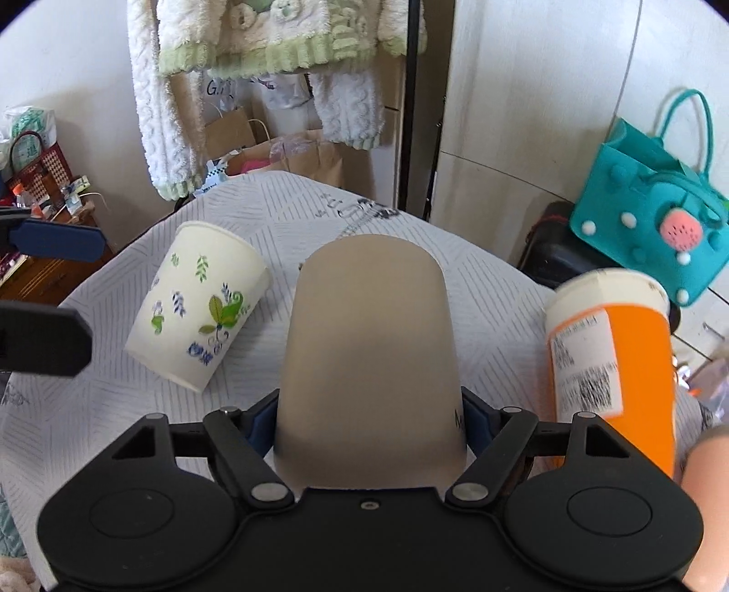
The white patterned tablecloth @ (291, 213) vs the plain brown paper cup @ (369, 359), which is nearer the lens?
plain brown paper cup
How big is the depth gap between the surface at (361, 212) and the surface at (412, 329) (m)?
0.157
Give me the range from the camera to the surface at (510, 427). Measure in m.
0.082
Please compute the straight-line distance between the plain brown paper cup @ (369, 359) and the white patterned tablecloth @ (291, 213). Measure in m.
0.204
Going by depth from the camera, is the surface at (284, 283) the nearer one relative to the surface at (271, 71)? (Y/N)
Y
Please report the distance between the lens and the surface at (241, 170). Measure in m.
0.848
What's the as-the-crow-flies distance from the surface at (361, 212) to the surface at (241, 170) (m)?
0.755
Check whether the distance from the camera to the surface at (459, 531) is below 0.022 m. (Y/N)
N
